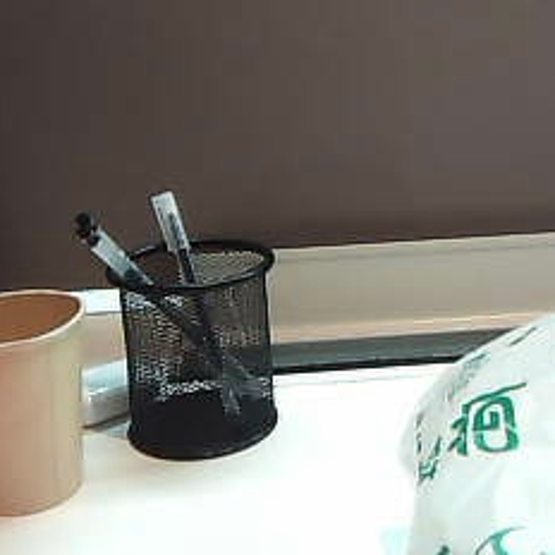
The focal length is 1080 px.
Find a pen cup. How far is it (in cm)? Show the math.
Position in the image: (197, 338)
Edges: (190, 283), (195, 458)
Span in pixels = √((195 - 190)² + (458 - 283)²) = 175 px
Actual span ≈ 9.6 cm
Distance from the camera = focal length · actual span / span in pixels = 1080 · 9.6 / 175 = 59.2 cm
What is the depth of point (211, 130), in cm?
76.8
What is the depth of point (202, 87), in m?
0.760
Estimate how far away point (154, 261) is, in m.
0.629
